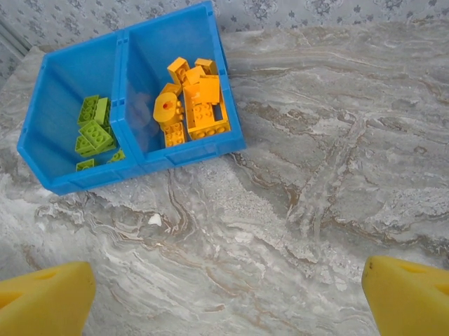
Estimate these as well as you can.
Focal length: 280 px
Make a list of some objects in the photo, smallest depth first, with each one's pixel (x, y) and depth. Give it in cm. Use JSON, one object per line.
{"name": "blue plastic bin", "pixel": [127, 66], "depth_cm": 40.7}
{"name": "orange toy brick", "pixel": [209, 85], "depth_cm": 43.4}
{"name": "orange toy brick", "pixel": [175, 134], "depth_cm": 43.4}
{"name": "orange toy brick", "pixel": [203, 116], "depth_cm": 43.8}
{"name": "orange toy brick", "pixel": [168, 110], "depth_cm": 44.6}
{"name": "green toy brick", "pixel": [97, 136], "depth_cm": 45.0}
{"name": "green toy brick", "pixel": [90, 163], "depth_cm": 45.1}
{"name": "green toy brick", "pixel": [119, 155], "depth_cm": 45.5}
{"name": "green toy brick", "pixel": [83, 147], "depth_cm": 47.1}
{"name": "orange toy brick", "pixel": [178, 69], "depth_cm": 47.2}
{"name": "orange toy brick", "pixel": [193, 75], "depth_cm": 47.5}
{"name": "orange toy brick", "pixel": [209, 66], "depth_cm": 47.7}
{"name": "green toy brick", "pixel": [102, 112], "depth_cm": 48.6}
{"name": "orange toy brick", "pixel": [176, 89], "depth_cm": 49.1}
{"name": "green toy brick", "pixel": [88, 110], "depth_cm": 51.5}

